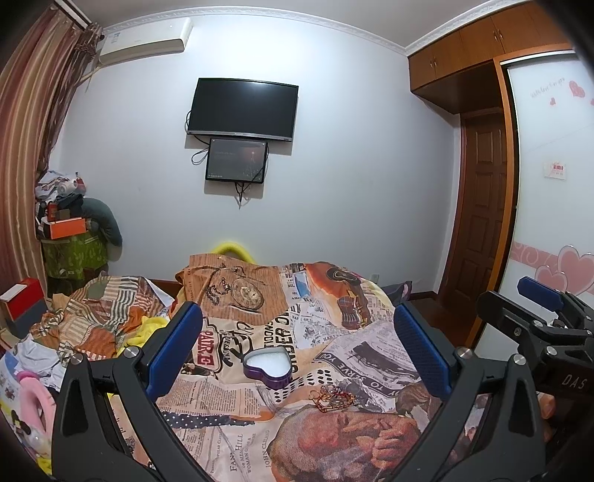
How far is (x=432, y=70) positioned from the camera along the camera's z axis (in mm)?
1265

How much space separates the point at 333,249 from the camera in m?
1.78

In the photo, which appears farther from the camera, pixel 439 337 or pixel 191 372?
pixel 191 372

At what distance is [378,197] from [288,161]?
78.7cm

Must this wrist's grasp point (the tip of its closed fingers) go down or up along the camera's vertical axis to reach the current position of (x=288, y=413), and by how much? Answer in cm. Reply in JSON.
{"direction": "down", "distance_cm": 23.0}

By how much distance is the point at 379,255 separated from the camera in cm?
189.4

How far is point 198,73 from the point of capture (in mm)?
1239

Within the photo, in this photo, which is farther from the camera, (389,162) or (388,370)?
(389,162)

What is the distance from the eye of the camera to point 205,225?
151.7 cm

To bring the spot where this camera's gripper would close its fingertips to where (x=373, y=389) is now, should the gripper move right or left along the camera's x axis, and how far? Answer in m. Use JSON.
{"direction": "right", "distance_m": 0.130}

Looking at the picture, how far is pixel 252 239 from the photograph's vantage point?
161.9cm

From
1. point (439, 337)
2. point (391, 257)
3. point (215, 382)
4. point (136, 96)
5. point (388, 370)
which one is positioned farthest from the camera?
point (391, 257)

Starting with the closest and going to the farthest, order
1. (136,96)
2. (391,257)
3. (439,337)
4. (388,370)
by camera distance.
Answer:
(439,337)
(388,370)
(136,96)
(391,257)

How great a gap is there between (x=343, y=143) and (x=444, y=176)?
1.17 metres

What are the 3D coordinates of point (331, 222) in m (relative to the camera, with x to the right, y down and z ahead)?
(0.258, -0.122, 1.726)

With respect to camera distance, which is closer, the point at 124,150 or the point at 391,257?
the point at 124,150

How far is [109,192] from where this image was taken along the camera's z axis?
1.27 metres

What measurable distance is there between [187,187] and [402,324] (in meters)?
1.61

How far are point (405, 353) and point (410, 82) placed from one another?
2248mm

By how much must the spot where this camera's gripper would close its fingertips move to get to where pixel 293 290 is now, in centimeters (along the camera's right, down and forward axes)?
(-1.9, 17.8, 79.6)

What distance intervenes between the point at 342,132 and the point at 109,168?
182.8cm

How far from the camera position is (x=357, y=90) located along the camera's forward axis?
1.53 meters

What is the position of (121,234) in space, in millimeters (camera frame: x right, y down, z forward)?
(-1348, -29, 1366)

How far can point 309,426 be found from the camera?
23.7 cm

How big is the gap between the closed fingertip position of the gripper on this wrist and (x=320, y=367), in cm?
33.6

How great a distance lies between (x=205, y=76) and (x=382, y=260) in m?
2.10

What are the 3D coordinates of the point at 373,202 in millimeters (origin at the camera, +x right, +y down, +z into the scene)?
(613, -293, 1769)
